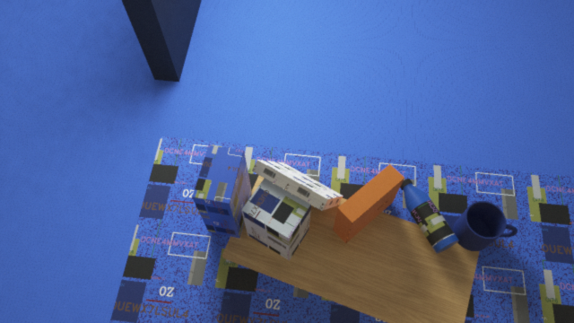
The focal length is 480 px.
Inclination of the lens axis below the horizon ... 63 deg
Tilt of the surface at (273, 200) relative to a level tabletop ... 0 deg
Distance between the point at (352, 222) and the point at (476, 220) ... 339 mm
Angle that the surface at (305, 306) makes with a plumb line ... 90 deg
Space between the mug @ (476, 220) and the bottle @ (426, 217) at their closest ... 10 mm
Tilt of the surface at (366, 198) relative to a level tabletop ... 0 deg
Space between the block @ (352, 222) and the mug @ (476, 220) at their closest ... 147 mm
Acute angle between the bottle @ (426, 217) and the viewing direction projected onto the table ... 25 deg
